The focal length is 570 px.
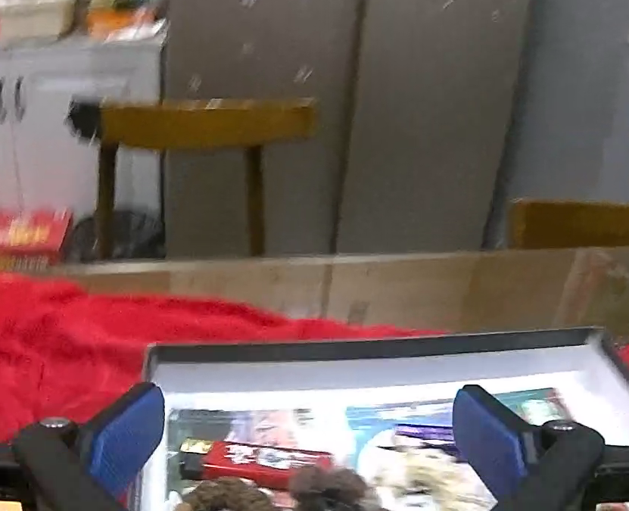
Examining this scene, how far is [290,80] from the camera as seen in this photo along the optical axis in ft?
4.329

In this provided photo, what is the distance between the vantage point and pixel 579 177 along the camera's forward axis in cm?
136.8

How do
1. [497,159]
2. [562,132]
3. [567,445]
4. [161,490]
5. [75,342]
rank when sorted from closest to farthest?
[567,445] < [161,490] < [75,342] < [562,132] < [497,159]

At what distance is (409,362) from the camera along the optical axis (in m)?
0.371

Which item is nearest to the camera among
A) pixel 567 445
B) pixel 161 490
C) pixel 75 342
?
pixel 567 445

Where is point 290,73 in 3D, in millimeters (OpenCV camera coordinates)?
(-58, -434, 1312)

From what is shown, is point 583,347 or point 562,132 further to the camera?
point 562,132

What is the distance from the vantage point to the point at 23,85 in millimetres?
1474

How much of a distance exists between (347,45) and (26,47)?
94.2 cm

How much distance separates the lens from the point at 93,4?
5.286 ft

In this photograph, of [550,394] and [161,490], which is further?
[550,394]

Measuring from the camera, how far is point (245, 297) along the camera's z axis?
493 millimetres

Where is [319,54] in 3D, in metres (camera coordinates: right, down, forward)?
(0.013, -0.482, 1.303)

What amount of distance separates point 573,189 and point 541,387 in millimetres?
1169

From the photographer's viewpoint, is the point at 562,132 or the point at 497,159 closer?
the point at 562,132

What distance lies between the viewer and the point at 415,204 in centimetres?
157.0

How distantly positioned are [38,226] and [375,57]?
1.103 meters

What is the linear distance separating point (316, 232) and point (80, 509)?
1469mm

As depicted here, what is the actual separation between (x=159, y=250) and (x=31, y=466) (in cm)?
149.8

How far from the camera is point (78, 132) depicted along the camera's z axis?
0.985 meters

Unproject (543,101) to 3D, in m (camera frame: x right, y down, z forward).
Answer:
(0.646, -0.434, 1.471)

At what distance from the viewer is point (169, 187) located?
1.381 m

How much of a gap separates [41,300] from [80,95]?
1.342 metres
